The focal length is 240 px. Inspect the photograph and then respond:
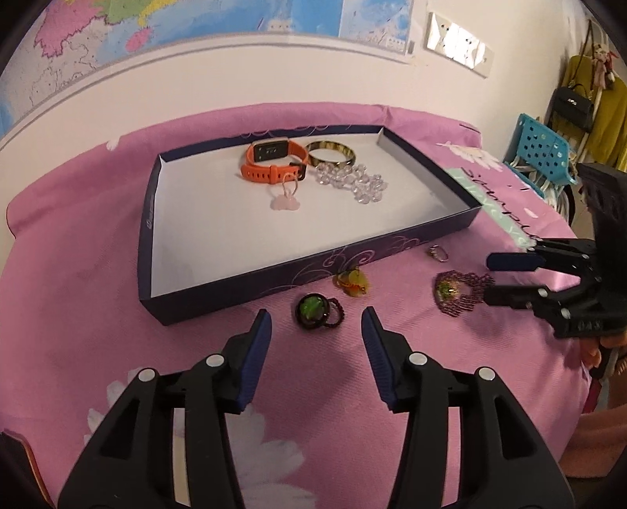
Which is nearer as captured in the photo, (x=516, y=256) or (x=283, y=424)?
(x=283, y=424)

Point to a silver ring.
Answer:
[437, 253]

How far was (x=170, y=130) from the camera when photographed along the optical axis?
0.803ft

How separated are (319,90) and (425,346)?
36.1 centimetres

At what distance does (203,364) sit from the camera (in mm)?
72

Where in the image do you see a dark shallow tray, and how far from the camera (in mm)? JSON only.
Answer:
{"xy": [274, 280], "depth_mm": 139}

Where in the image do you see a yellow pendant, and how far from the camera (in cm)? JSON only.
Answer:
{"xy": [353, 283], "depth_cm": 15.5}

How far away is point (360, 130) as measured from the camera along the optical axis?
29.4cm

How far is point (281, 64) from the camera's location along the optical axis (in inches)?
10.14

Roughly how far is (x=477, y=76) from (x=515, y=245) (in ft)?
1.534

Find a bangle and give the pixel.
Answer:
[330,157]

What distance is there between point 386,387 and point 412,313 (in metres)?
0.092

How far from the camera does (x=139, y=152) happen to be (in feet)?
0.771

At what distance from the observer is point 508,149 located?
632mm

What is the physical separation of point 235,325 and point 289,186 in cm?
14.2

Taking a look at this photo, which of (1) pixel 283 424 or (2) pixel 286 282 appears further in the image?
(2) pixel 286 282

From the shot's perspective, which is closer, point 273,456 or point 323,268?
point 273,456

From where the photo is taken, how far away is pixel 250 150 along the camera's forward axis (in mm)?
229

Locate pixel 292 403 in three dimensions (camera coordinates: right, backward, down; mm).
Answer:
(-12, -109, 79)

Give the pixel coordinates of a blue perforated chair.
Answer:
(543, 151)

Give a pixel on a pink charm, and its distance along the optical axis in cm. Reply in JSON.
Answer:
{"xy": [285, 197], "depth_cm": 21.2}

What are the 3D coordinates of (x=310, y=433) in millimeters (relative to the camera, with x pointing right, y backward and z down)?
(-3, -99, 93)

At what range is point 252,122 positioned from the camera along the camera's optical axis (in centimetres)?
28.8
